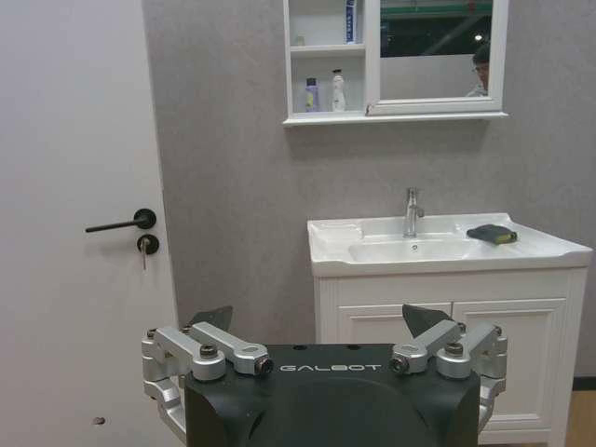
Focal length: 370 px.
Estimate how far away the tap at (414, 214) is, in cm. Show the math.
Physical size ≈ 19.1 cm
Edge pixels: (412, 237), (417, 188)
Size in the image = √((417 − 412)² + (237 − 188)²) = 49 px
Distance from the camera = focal length × physical size ÷ size in the image = 370 × 19.1 ÷ 49 = 144.2 cm
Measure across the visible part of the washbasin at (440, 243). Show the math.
Physical size ≈ 79.8 cm
Edge pixels: (310, 248), (559, 239)
Size in the image = √((559 − 310)² + (248 − 239)²) = 249 px
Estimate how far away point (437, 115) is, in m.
1.285
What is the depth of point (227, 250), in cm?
149.8
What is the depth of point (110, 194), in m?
0.877
